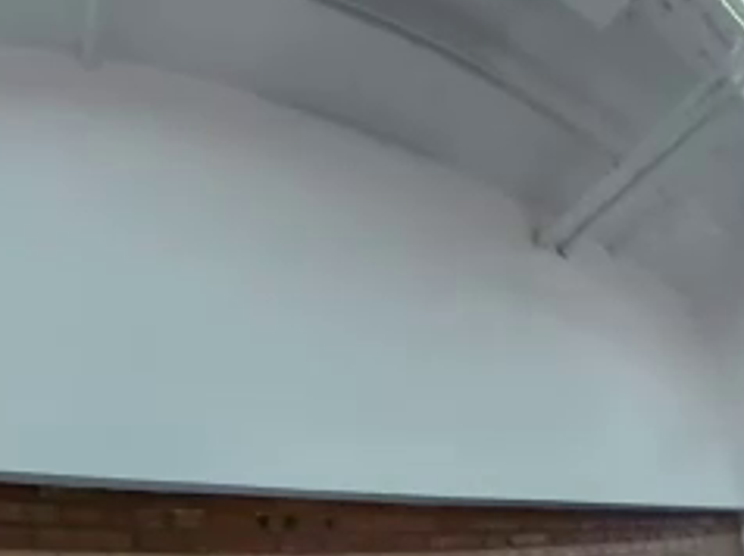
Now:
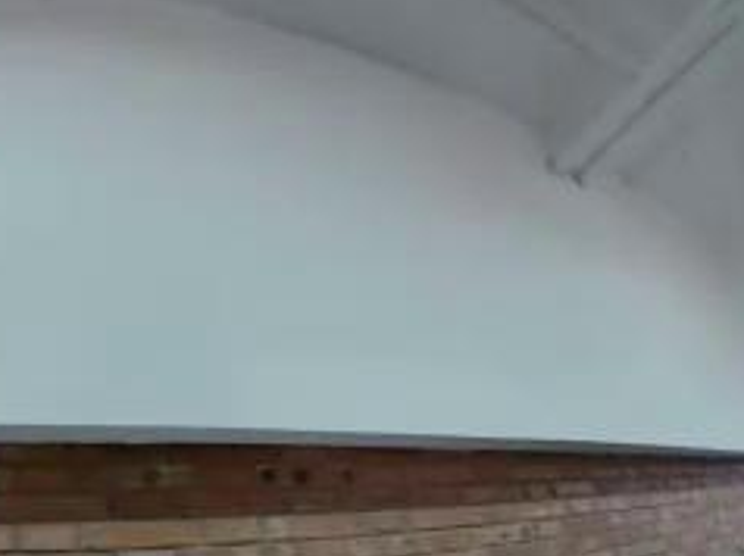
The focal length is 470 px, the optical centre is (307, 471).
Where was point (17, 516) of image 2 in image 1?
[59, 545]
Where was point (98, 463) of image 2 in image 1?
[126, 505]
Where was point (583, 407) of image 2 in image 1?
[539, 470]
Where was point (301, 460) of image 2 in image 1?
[291, 510]
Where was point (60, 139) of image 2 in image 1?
[103, 220]
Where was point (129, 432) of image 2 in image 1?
[156, 484]
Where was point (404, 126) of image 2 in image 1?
[402, 208]
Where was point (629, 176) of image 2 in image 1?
[614, 244]
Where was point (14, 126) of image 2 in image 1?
[62, 204]
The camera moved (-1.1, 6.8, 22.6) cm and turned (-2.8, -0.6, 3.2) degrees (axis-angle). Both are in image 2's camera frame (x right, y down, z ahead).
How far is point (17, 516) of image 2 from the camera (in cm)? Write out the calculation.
In image 1: (59, 545)
Lens distortion: too large to triangulate
Estimated depth ≈ 80.0 cm
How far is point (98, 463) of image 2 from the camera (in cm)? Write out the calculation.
In image 1: (126, 505)
Lens distortion: too large to triangulate
Estimated depth ≈ 88.5 cm
